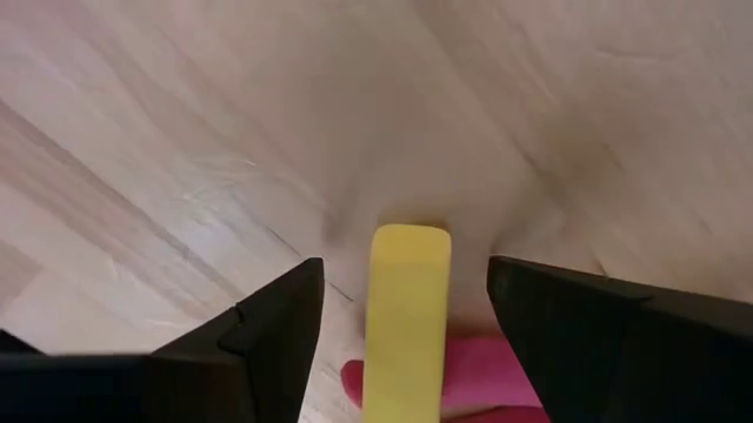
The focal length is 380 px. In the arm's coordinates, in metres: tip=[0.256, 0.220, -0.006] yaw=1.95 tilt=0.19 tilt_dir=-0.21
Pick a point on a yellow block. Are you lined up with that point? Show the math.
Yellow block: at (407, 317)
Spot straight below the gripper: (411, 274)
Error right in the picture: about -0.001 m
Error up in the picture: about -0.003 m
Picture right, in the arm's axes = (cos(yaw), sin(yaw)) = (cos(1.95), sin(1.95)) = (-0.370, 0.929)
Picture up, in the arm's axes = (-sin(yaw), cos(yaw)) = (-0.929, -0.370)
Move = error right * picture right + error up * picture up = -0.001 * (-0.370, 0.929) + (-0.003) * (-0.929, -0.370) = (0.003, 0.000) m
Goal = tip + move = (0.256, 0.220) + (0.003, 0.000) = (0.259, 0.220) m
Distance to move = sqrt(0.003^2 + 0.000^2) = 0.003 m
Lined up (within 0.02 m)? 0.003 < 0.02, so yes
